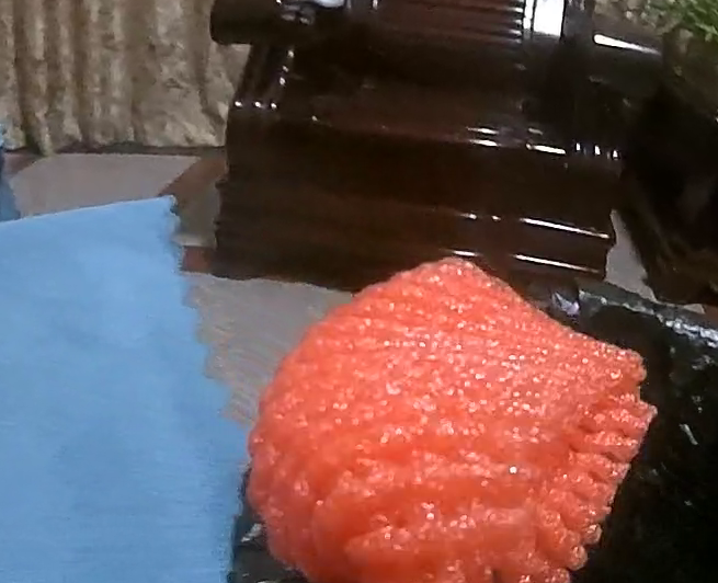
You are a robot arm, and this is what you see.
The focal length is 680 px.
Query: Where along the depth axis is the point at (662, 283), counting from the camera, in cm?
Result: Its depth is about 145.5 centimeters.
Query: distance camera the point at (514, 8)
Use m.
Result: Roughly 1.592 meters from the viewpoint.
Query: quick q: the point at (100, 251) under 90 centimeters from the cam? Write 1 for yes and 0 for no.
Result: 1
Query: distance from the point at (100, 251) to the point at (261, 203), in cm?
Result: About 88.8 centimeters, straight-line.
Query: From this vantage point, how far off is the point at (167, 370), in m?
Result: Depth: 0.358 meters.
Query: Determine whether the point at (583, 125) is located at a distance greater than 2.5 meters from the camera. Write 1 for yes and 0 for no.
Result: 0
